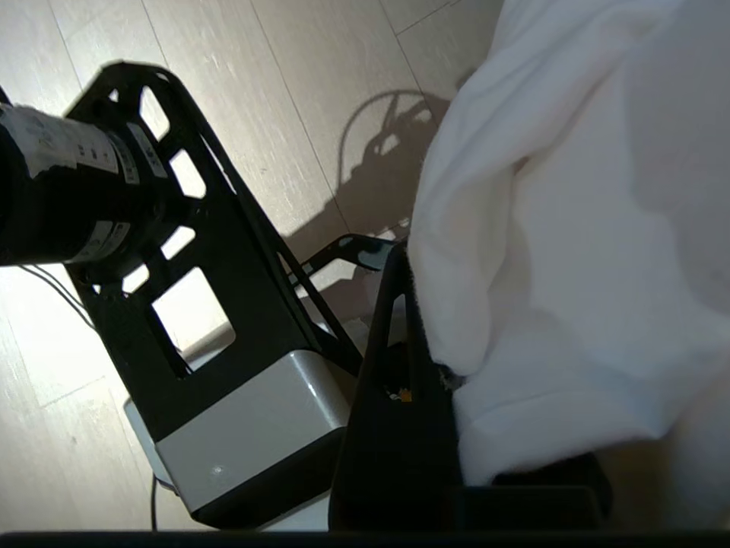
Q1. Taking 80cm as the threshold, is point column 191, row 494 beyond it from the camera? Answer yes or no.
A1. No

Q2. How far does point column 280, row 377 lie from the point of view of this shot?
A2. About 31.0cm

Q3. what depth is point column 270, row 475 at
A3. About 31.3cm

